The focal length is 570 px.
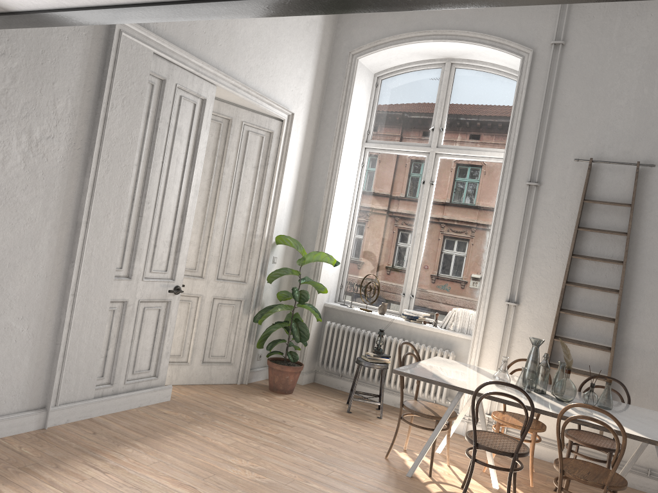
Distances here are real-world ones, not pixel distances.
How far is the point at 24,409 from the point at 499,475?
359 cm

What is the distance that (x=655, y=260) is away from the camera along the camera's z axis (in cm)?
494

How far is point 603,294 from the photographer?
5107 millimetres

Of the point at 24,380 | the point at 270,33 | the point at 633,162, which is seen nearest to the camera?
the point at 24,380

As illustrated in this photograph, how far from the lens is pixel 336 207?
651 centimetres

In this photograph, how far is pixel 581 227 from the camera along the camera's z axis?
5.19 meters

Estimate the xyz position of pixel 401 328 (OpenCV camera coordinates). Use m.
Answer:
(0.79, 0.85, 6.24)

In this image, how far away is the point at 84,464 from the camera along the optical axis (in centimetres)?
352

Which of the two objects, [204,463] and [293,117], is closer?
[204,463]

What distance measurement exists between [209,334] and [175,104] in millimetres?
2303

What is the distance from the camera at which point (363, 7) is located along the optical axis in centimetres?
203

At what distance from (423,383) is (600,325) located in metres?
1.81

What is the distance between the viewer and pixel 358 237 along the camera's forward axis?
6.82 m

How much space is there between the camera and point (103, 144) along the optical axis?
4.06 metres

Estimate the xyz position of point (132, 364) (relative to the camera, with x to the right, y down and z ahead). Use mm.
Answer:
(-1617, 936, 4693)

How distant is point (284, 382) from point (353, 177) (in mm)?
2528

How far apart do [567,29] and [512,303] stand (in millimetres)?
2654

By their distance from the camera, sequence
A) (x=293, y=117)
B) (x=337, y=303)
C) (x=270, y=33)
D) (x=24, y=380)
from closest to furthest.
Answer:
(x=24, y=380) < (x=270, y=33) < (x=293, y=117) < (x=337, y=303)

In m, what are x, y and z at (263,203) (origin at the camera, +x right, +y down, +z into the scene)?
(-0.68, -0.50, 5.94)

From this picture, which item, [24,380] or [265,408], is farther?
[265,408]

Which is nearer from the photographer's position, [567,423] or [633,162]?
[567,423]

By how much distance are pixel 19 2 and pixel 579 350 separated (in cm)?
493

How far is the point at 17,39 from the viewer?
341cm
